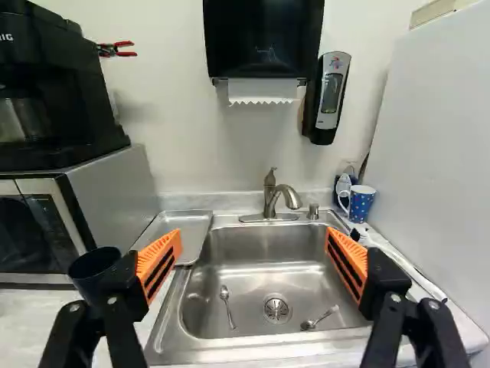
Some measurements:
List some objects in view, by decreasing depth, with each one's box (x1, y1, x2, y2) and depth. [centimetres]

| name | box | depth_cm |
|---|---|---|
| metal tray | [131, 210, 213, 266] | 75.0 |
| metal faucet | [239, 167, 302, 222] | 71.9 |
| stainless steel sink | [145, 211, 370, 365] | 71.4 |
| blue polka dot mug | [338, 185, 377, 223] | 70.3 |
| metal spoon | [220, 285, 237, 330] | 69.0 |
| soap dispenser | [302, 51, 351, 145] | 62.8 |
| metal spoon | [300, 304, 339, 331] | 59.8 |
| black paper towel dispenser | [203, 0, 324, 84] | 44.5 |
| dark blue cup | [68, 247, 122, 310] | 37.4 |

